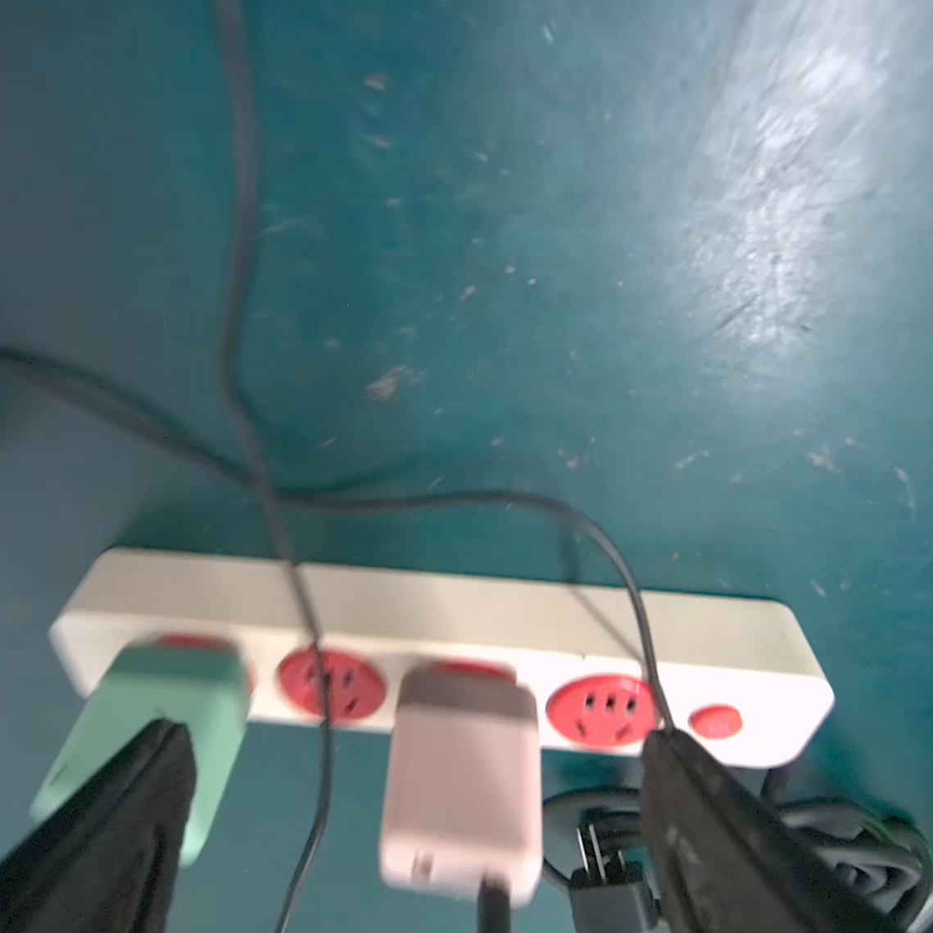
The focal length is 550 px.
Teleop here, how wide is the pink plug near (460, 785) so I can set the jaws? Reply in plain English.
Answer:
The span of the pink plug near (460, 785) from edge to edge is 4.1 cm.
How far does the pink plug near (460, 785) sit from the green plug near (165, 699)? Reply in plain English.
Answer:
As the crow flies, the green plug near (165, 699) to the pink plug near (460, 785) is 8.7 cm.
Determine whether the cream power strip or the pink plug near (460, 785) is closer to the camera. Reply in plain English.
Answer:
Between the cream power strip and the pink plug near (460, 785), the one closer to the camera is the pink plug.
